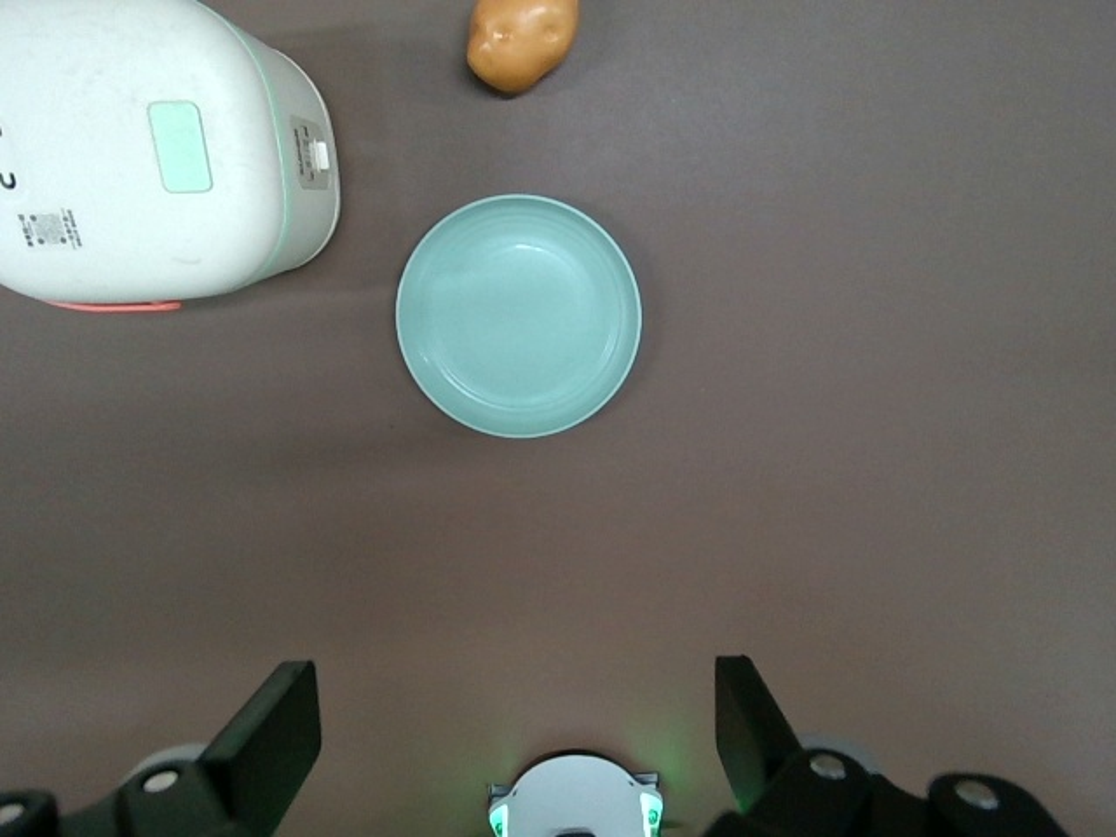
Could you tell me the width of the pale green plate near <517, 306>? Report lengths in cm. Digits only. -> 19.8
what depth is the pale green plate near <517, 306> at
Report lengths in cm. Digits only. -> 55.7
